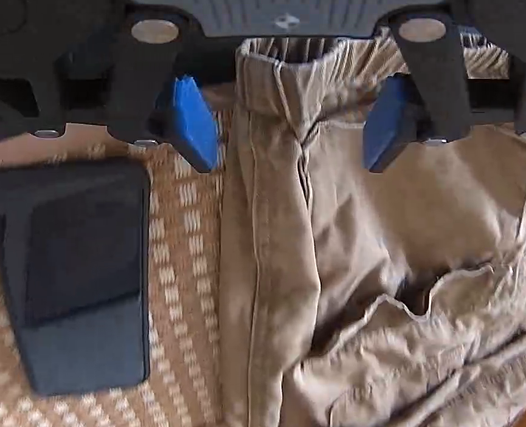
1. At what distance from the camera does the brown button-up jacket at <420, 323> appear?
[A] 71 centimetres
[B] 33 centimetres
[B] 33 centimetres
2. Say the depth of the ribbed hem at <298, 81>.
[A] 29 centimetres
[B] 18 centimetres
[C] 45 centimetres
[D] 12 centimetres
[B] 18 centimetres
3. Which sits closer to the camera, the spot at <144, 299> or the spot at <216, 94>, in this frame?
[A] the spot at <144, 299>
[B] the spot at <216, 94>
[B] the spot at <216, 94>
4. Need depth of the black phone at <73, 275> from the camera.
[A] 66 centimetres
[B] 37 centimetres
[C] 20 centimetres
[C] 20 centimetres
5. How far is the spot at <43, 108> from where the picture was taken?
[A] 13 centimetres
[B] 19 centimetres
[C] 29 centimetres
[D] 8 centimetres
[D] 8 centimetres
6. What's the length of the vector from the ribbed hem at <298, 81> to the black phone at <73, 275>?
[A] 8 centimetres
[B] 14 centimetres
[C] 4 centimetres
[B] 14 centimetres
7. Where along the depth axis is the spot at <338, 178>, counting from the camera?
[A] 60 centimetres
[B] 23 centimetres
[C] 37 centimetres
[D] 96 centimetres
[B] 23 centimetres
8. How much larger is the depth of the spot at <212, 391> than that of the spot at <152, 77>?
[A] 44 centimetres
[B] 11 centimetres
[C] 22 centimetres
[C] 22 centimetres
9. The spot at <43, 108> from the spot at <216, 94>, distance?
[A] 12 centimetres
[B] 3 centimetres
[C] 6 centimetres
[A] 12 centimetres
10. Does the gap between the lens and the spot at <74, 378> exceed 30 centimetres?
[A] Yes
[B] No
[B] No
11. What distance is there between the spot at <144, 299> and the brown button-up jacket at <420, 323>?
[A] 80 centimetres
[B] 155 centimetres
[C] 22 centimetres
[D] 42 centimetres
[C] 22 centimetres
